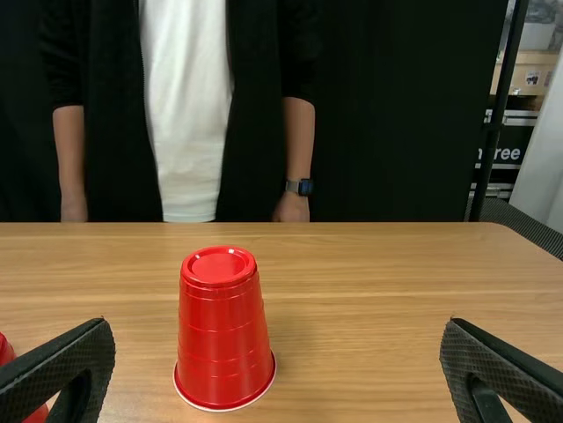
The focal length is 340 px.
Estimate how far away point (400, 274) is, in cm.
48.4
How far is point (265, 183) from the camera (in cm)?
69.0
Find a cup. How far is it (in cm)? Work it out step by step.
Position in the image: (225, 365)
Edge pixels: (178, 326), (266, 331)
Apparent size = sqrt((266 - 178)^2 + (331 - 326)^2) = 88 px
Real size: about 7.5 cm
Depth = focal length * real size / apparent size = 340 * 7.5 / 88 = 29.0 cm
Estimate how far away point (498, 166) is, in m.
2.285
